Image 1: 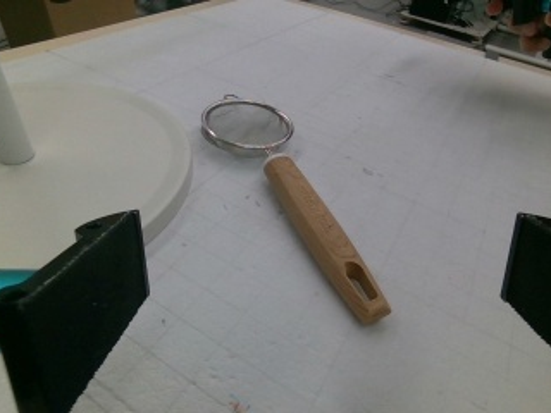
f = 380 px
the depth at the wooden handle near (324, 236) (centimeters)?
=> 20.3 cm
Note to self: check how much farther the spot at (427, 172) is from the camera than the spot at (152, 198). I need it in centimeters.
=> 6.7 cm
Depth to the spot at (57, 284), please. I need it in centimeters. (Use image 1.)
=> 6.4 cm
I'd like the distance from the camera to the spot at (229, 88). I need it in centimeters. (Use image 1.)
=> 36.0 cm
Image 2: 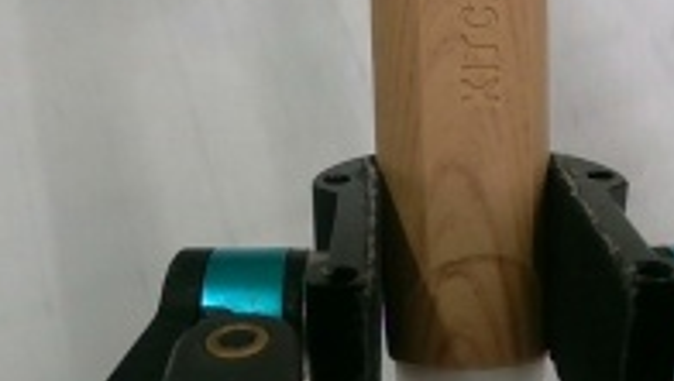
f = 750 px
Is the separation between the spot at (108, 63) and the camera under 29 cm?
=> yep
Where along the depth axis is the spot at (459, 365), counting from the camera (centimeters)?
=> 9.6 cm
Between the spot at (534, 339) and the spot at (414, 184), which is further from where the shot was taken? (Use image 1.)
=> the spot at (414, 184)
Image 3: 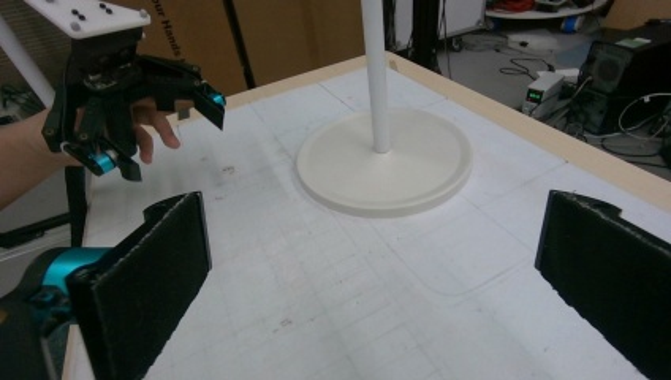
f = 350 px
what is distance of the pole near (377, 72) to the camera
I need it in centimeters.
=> 35.1 cm
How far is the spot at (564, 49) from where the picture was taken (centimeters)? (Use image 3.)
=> 217.7 cm
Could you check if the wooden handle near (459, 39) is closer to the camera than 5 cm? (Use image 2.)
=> nope
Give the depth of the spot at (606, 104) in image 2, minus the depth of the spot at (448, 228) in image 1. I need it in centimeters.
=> -4.6 cm
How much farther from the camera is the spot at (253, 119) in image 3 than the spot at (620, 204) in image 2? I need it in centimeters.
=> 44.8 cm
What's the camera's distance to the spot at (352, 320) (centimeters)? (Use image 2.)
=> 7.6 cm
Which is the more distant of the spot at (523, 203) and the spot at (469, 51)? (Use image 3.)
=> the spot at (469, 51)
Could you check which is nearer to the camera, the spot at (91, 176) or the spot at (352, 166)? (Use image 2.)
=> the spot at (352, 166)
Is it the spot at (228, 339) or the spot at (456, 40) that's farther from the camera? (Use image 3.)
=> the spot at (456, 40)
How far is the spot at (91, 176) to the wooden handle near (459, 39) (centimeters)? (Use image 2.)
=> 13.6 cm
